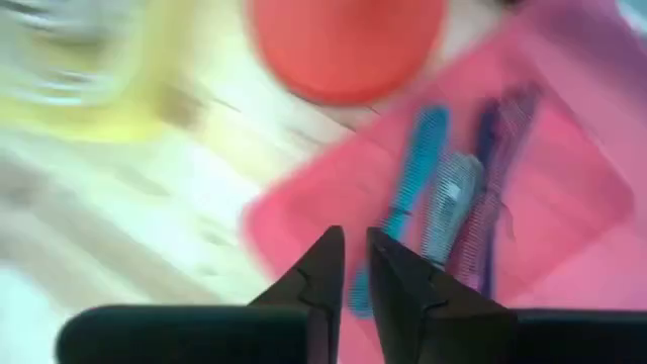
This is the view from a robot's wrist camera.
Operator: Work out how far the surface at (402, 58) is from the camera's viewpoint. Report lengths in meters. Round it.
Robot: It's roughly 0.23 m from the lens.
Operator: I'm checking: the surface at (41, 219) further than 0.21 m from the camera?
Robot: Yes
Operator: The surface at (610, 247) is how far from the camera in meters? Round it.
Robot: The camera is 0.25 m from the surface at (610, 247).
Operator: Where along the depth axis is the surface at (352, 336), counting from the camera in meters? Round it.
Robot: Its depth is about 0.26 m.
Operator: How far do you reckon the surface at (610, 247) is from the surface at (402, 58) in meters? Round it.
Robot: Around 0.21 m.
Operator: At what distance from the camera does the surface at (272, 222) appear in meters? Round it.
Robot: I'd estimate 0.26 m.
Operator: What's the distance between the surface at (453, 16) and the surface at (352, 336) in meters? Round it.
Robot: Close to 0.26 m.
